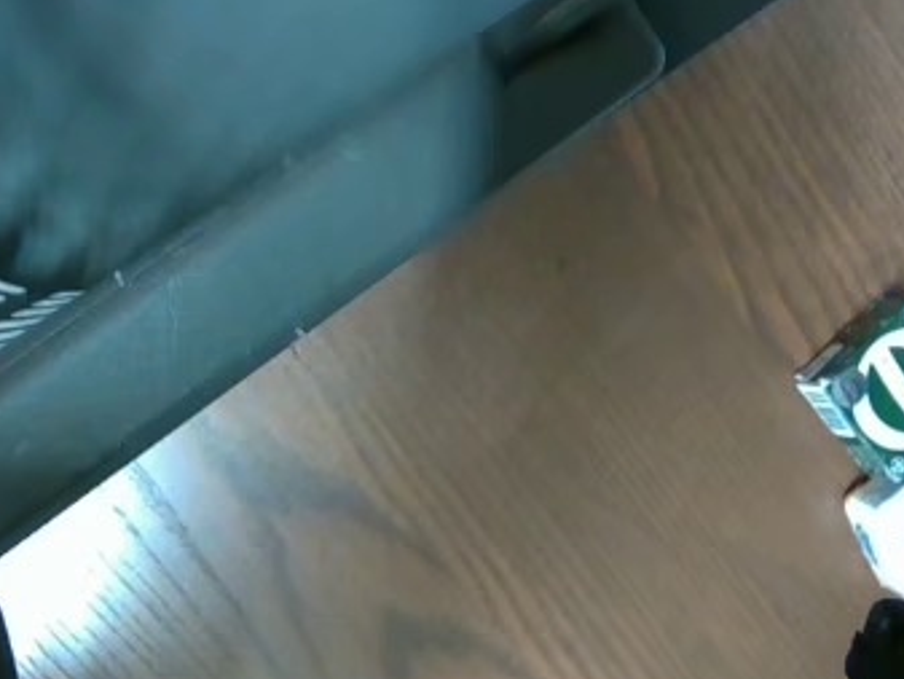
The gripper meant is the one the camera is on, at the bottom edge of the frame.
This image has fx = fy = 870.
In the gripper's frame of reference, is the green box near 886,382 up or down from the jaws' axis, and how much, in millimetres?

down: 118

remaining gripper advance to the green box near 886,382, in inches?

11.0

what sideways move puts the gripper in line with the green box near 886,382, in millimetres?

right: 212

